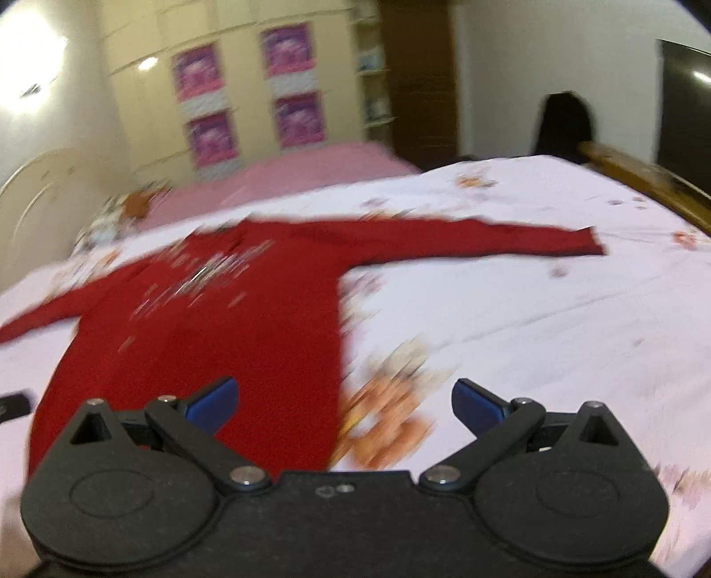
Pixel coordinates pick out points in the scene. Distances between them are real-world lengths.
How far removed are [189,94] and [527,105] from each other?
278.1 cm

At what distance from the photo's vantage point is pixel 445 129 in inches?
121.47

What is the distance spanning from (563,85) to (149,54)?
10.493 feet

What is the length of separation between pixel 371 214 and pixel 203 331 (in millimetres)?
360

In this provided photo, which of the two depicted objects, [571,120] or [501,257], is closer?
[501,257]

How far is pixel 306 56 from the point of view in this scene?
6.861 feet

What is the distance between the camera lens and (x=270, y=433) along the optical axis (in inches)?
9.92

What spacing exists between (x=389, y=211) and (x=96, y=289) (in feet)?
1.89

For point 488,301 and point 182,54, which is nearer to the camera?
point 488,301

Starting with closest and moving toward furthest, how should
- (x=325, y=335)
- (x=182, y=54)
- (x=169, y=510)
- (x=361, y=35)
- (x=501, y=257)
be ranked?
(x=169, y=510), (x=325, y=335), (x=501, y=257), (x=182, y=54), (x=361, y=35)

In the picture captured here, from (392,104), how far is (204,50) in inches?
73.08

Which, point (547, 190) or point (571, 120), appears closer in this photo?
point (547, 190)

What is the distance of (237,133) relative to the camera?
2.38m

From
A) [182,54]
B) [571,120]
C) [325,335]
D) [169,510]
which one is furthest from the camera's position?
[182,54]

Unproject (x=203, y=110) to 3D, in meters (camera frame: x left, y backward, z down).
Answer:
(1.184, -2.178, -1.602)

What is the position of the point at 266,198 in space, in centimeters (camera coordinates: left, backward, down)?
(37.2, -142.4, -49.1)

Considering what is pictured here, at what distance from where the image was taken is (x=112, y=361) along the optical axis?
1.095 feet

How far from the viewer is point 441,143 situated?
10.421ft

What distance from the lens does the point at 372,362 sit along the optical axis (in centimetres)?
31.8

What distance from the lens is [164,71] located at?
73.56 inches

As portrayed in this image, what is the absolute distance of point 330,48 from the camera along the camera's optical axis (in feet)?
6.83

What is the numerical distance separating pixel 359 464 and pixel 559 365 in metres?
0.21

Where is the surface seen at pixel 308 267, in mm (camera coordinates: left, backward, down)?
(54, -450, -53)
